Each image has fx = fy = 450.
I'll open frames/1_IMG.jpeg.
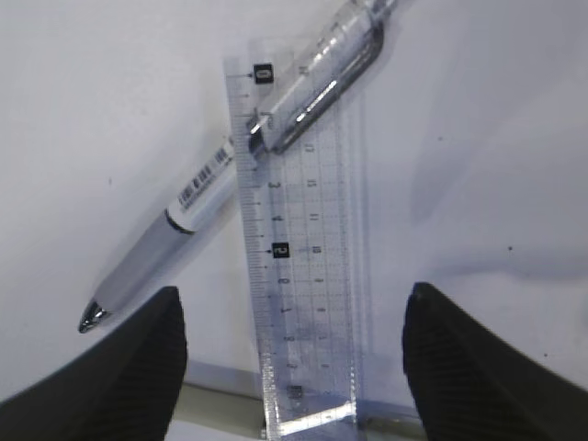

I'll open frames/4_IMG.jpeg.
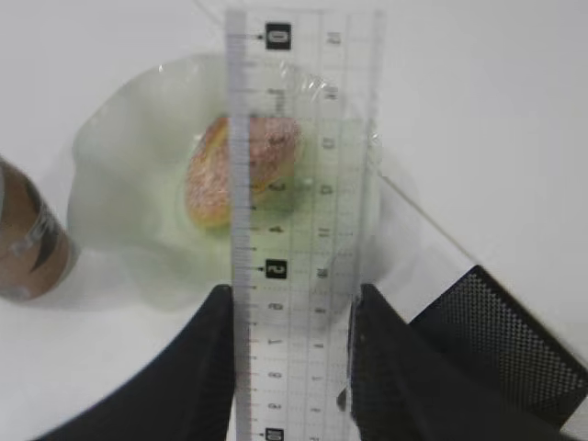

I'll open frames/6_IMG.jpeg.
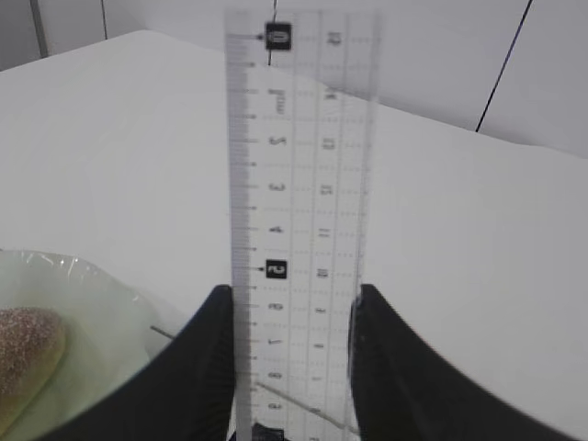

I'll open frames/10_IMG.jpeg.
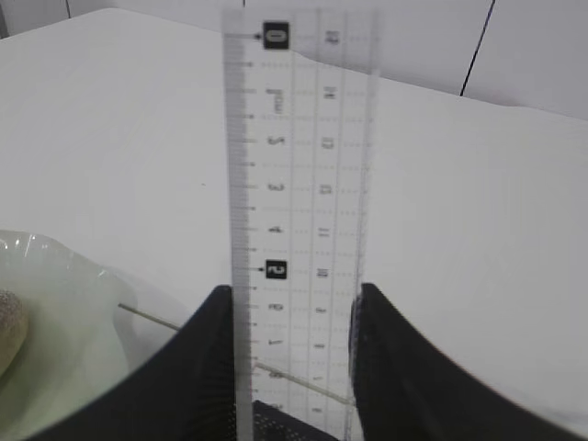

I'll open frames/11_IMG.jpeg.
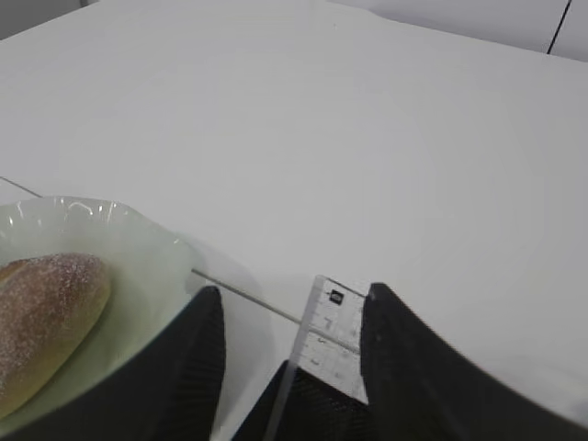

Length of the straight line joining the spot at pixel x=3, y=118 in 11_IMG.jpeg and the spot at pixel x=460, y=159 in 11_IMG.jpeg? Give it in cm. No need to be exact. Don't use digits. fifty-one centimetres
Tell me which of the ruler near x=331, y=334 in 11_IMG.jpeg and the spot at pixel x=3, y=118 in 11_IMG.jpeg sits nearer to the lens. the ruler near x=331, y=334 in 11_IMG.jpeg
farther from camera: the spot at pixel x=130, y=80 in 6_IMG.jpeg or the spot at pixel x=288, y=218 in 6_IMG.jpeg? the spot at pixel x=130, y=80 in 6_IMG.jpeg
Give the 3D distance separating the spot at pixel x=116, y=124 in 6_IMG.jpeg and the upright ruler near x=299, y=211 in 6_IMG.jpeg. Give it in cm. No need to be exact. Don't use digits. fifty-nine centimetres
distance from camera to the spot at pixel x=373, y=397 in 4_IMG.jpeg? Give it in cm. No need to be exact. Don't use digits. nine centimetres
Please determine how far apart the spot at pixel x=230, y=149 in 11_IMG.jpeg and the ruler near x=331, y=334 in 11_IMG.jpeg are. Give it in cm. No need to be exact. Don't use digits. thirty-three centimetres
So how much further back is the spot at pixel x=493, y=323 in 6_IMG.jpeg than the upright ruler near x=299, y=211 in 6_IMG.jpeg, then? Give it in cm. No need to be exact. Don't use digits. thirty-one centimetres
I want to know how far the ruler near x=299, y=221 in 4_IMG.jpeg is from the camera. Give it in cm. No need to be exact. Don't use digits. ten centimetres
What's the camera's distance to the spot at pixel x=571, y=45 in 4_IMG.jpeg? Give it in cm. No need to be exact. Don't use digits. forty-seven centimetres
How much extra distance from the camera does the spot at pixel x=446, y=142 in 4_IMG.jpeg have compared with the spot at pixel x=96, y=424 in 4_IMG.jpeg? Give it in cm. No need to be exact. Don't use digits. thirty-three centimetres
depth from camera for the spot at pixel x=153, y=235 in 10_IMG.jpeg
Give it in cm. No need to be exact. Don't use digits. forty centimetres
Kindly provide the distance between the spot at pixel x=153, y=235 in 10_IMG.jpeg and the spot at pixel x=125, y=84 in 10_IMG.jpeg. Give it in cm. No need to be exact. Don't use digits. thirty-three centimetres
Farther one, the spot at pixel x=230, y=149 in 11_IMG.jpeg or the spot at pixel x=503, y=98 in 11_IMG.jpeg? the spot at pixel x=503, y=98 in 11_IMG.jpeg
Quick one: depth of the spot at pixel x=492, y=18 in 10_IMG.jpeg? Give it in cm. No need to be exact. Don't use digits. sixty-six centimetres
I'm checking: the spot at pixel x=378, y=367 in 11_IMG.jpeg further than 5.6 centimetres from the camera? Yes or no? yes
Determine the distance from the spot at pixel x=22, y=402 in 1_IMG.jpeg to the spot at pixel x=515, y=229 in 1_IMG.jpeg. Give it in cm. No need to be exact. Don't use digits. thirteen centimetres
